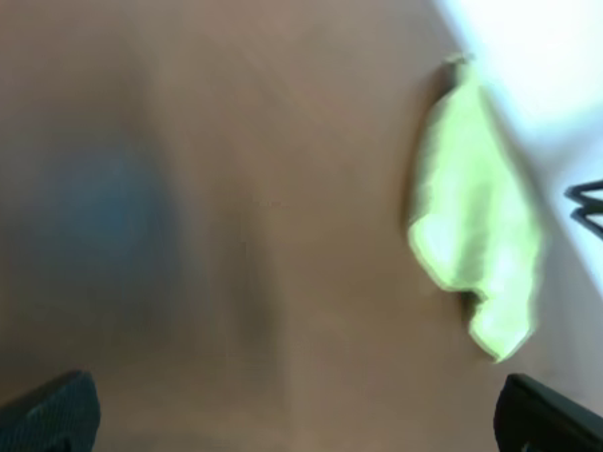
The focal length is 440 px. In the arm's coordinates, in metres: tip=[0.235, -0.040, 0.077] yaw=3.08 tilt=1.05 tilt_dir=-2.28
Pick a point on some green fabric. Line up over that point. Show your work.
Green fabric: at (475, 228)
Going straight down, the gripper lands at: (101, 386)
Offset right in the picture ≈ 0.346 m
Offset up in the picture ≈ 0.149 m
Picture right, in the arm's axes = (cos(yaw), sin(yaw)) = (cos(3.08), sin(3.08)) = (-0.998, 0.062)
Picture up, in the arm's axes = (-sin(yaw), cos(yaw)) = (-0.062, -0.998)
Move = offset right × picture right + offset up × picture up = 0.346 × (-0.998, 0.062) + 0.149 × (-0.062, -0.998) = (-0.355, -0.127) m
New position = tip + move = (0.235, -0.040) + (-0.355, -0.127) = (-0.120, -0.167) m
Length of the move = √((-0.355)² + (-0.127)²) = 0.377 m
Already lined up (within 0.02 m)? 0.377 ≥ 0.02, so no
